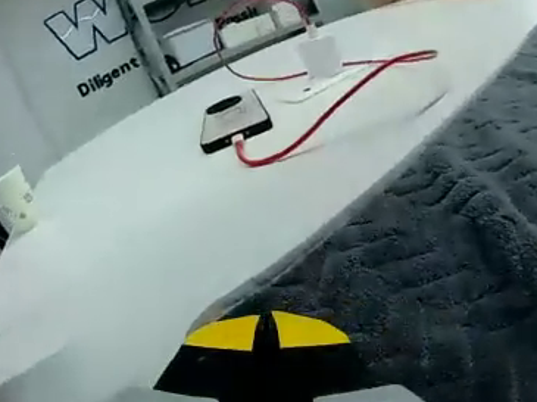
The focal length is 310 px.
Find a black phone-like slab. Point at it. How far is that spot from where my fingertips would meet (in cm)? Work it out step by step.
Where the fingertips would meet: at (253, 296), depth: about 12.4 cm
Black phone-like slab: at (234, 121), depth: about 34.8 cm
Forward = object depth - fingertip depth = 34.8 - 12.4 = 22.4 cm
Right of the fingertips: about -2.6 cm
Down from the fingertips: about -11.3 cm
Straight-line distance = sqrt(forward^2 + right^2 + down^2) = sqrt(22.4^2 + (-2.6)^2 + (-11.3)^2) = 25.2 cm
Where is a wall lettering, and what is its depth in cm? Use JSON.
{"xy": [100, 46], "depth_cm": 204.6}
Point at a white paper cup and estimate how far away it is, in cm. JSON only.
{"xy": [13, 199], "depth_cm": 33.1}
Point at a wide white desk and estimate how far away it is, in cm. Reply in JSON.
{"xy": [152, 223], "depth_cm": 23.9}
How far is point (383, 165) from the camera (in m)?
0.190
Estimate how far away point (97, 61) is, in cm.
206.9
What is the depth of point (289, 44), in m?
0.833
